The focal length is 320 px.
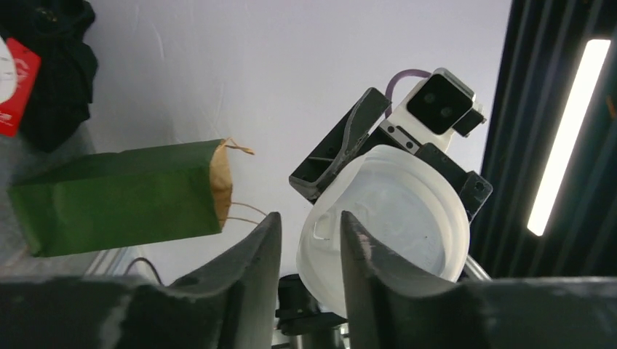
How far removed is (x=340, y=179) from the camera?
16.7cm

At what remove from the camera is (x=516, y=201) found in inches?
79.92

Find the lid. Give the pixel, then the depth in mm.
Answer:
(393, 211), 173 mm

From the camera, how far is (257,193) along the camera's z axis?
798 mm

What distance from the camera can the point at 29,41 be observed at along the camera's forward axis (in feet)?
1.411

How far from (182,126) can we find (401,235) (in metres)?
0.643

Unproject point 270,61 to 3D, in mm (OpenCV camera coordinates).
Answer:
(-94, -247, 677)

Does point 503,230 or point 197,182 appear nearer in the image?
point 197,182

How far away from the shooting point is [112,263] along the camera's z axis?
65.5 cm

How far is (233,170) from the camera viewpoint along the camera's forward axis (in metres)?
0.765

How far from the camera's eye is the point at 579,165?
1553 mm

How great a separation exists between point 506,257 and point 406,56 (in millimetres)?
2061

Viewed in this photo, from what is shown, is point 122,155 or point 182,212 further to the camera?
point 122,155

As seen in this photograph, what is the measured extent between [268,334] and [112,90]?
70.6 cm

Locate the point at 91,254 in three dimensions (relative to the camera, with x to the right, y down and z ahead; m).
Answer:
(-0.420, 0.148, 0.588)

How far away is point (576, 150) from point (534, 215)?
462 mm

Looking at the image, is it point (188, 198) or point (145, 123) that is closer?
point (188, 198)

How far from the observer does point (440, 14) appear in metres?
0.698
